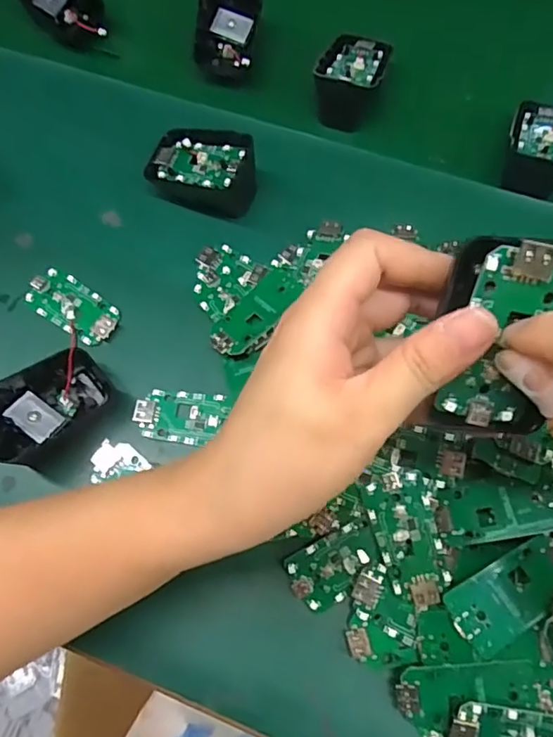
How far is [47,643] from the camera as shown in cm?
21.7

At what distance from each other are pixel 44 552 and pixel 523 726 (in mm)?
222

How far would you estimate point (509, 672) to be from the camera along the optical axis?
25.0cm

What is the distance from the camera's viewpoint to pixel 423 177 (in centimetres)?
36.5

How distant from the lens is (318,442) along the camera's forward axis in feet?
0.555

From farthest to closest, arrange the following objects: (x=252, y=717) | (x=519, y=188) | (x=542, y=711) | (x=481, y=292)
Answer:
(x=519, y=188) → (x=252, y=717) → (x=542, y=711) → (x=481, y=292)

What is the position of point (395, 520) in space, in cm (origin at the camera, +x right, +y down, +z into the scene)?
(6.0, 7.7, 27.6)

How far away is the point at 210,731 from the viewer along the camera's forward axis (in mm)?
417

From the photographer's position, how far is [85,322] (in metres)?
0.339

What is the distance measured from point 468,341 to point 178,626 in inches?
8.14

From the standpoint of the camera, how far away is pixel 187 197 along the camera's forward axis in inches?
14.38

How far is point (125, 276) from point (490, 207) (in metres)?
0.247

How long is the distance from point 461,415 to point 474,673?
0.456 feet

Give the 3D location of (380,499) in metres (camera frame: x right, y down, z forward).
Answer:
(0.053, 0.067, 0.278)

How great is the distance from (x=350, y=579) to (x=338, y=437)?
140 millimetres

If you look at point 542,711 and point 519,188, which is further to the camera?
point 519,188

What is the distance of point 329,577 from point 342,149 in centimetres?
26.5

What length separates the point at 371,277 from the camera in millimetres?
191

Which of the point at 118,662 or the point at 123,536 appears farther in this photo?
the point at 118,662

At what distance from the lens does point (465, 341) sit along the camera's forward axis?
0.568ft

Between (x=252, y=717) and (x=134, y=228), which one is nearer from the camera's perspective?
(x=252, y=717)

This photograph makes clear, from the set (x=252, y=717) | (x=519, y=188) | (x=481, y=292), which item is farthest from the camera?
(x=519, y=188)

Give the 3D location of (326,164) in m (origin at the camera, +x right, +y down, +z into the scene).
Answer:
(0.033, -0.136, 0.364)
